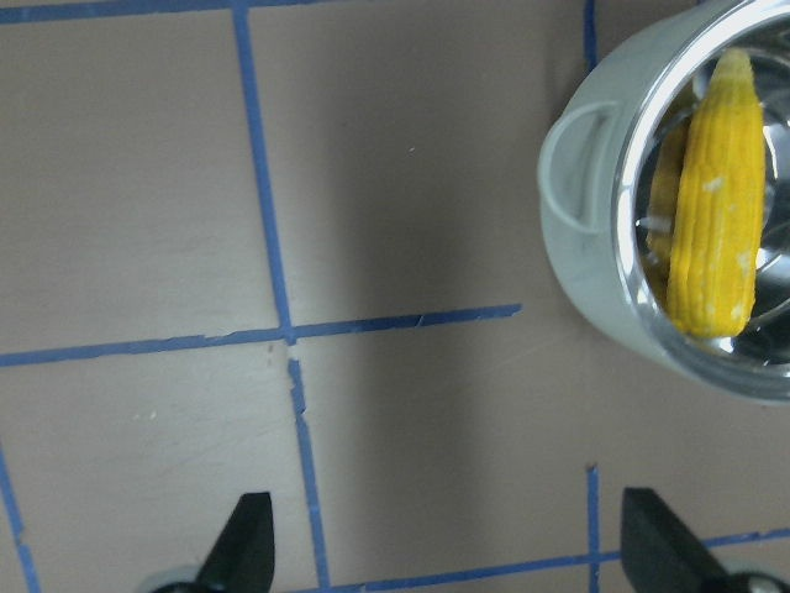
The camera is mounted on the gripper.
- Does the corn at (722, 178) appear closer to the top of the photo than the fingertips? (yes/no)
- Yes.
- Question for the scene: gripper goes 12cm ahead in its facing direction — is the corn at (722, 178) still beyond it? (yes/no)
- Yes.
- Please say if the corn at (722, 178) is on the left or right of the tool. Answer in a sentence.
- To bring the tool in line with the corn at (722, 178), nudge it right.
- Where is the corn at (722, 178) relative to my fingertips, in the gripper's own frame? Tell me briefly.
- It's 18.3cm to the right, 10.9cm up and 20.3cm forward.
